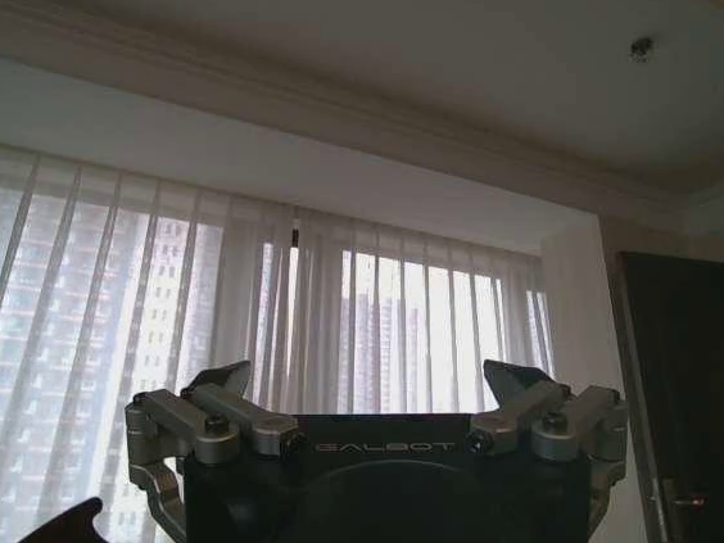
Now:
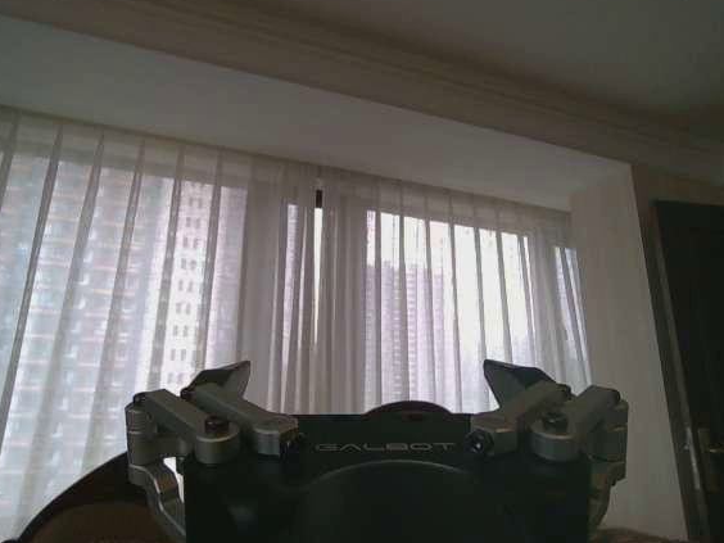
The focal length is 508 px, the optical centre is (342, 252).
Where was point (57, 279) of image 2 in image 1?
[25, 304]
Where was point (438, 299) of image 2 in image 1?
[411, 337]
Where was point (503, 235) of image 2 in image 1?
[476, 277]
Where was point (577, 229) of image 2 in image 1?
[546, 273]
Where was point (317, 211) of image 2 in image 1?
[293, 248]
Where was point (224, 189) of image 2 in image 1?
[200, 225]
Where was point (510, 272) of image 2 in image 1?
[482, 312]
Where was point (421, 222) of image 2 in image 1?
[396, 263]
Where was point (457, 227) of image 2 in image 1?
[431, 268]
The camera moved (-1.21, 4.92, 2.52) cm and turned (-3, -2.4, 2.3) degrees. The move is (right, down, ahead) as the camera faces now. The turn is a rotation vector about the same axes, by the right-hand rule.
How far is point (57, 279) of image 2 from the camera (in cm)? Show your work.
In image 1: (25, 304)
Lens distortion: small
Corrected for the turn = (25, 304) rotated by (3, 2.4, -2.3) degrees = (57, 288)
Parallax in y = 288 − 279 = 9 px, too small to triangulate
Depth ≈ 221.8 cm
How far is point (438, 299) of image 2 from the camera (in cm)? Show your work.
In image 1: (411, 337)
Lens distortion: small
Corrected for the turn = (411, 337) rotated by (3, 2.4, -2.3) degrees = (435, 307)
Parallax in y = 307 − 299 = 8 px, too small to triangulate
Depth ≈ 291.6 cm
